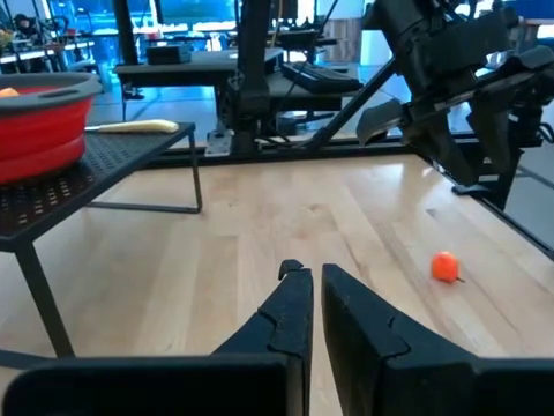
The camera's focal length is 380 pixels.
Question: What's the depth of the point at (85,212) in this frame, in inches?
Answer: Maybe 23.5in.

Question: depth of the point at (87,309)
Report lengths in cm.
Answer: It's roughly 39.2cm from the lens.

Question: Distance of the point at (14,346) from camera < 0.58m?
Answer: Yes

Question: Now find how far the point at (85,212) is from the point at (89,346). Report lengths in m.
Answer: Around 0.309m, point to point.

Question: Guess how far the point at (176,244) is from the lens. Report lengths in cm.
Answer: That's 50.1cm.

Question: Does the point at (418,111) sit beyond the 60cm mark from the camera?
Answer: No

